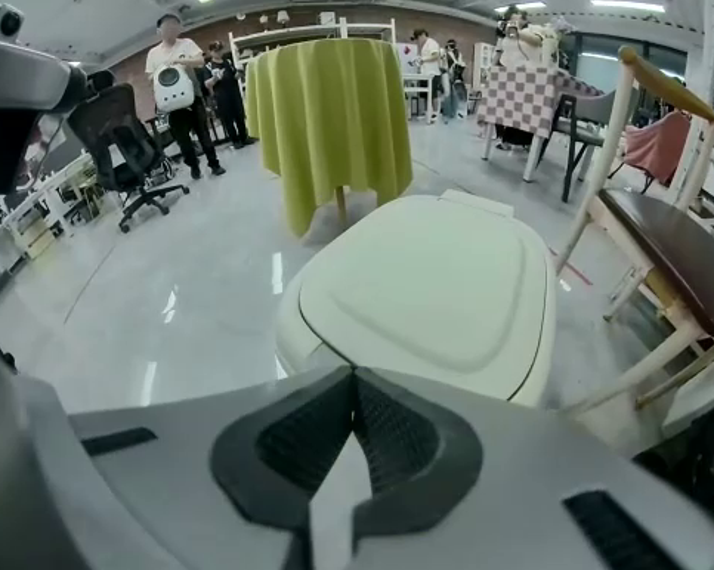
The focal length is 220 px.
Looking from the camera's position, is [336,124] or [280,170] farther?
[280,170]

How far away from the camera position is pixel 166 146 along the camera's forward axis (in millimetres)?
2870

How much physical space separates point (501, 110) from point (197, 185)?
2.743 m

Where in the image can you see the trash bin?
(423, 290)

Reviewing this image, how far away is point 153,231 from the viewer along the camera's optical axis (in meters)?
1.224

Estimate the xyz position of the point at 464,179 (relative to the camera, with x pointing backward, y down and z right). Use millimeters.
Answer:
(-1287, -685, 716)

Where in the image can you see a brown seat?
[683, 259]

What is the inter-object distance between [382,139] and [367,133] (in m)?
0.059

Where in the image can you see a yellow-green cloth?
[328,114]

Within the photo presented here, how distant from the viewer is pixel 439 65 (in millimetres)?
2468

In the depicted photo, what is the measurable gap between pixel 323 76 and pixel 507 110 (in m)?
1.442

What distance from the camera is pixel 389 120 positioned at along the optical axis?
25.72 inches

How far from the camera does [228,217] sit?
1187mm

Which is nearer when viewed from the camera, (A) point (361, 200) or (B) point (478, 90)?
(A) point (361, 200)

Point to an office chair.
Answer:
(120, 142)

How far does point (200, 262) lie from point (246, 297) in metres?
0.404

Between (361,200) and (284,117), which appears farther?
(361,200)

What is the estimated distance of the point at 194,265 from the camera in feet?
2.991

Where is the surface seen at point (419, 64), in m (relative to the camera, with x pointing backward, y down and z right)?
(-2.563, -3.570, 1.039)

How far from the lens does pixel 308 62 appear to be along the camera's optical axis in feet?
1.544

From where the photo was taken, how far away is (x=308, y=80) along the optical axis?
1.663 feet
